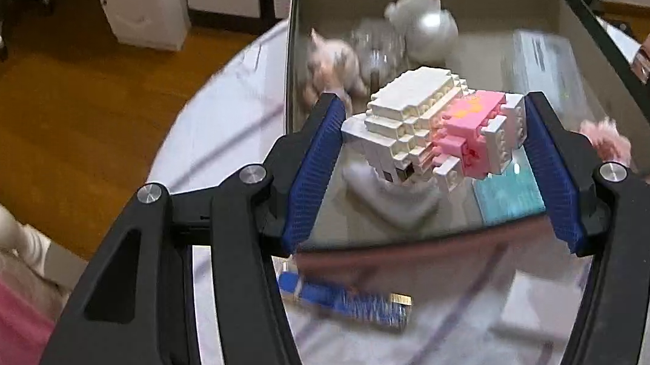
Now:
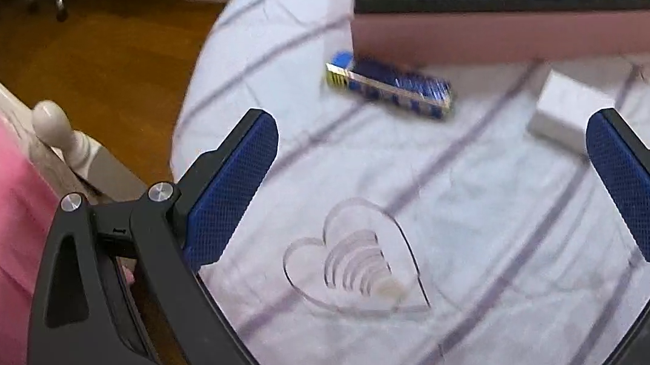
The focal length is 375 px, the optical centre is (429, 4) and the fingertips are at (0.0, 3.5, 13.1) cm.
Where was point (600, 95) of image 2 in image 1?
[562, 287]
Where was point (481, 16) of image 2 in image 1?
[438, 243]
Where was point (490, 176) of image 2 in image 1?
out of view
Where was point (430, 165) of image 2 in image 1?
out of view
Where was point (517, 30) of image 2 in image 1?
[474, 240]
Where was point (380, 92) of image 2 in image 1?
[333, 315]
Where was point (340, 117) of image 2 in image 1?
[296, 337]
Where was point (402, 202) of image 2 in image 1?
out of view
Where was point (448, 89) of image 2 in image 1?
[404, 308]
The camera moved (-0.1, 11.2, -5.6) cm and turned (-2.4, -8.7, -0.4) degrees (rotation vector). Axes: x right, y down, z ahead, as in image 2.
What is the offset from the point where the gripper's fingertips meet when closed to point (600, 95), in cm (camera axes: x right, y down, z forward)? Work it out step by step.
Match in image 1: (562, 287)
Lens distortion: too large to triangulate
Depth by eye ≈ 21.9 cm
Right of the camera ≈ 11.0 cm
Down from the camera ≈ 5.8 cm
From the fingertips = (right, down, depth) - fingertips = (11.0, 5.8, 21.9) - (0.0, 3.5, 13.1) = (11.0, 2.3, 8.8) cm
Would the fingertips close on that exact spot? no
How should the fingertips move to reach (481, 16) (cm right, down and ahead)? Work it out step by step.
Match in image 1: (438, 243)
Lens distortion: too large to triangulate
Depth by eye ≈ 22.7 cm
Right of the camera = (x - centre x) · depth / focal length = (481 - 429) · 22.7 / 375 = 3.1 cm
Down from the camera = (y - centre y) · depth / focal length = (16 - 4) · 22.7 / 375 = 0.7 cm
From the fingertips = (right, down, depth) - fingertips = (3.1, 0.7, 22.7) - (0.0, 3.5, 13.1) = (3.1, -2.8, 9.6) cm
Would the fingertips close on that exact spot? no
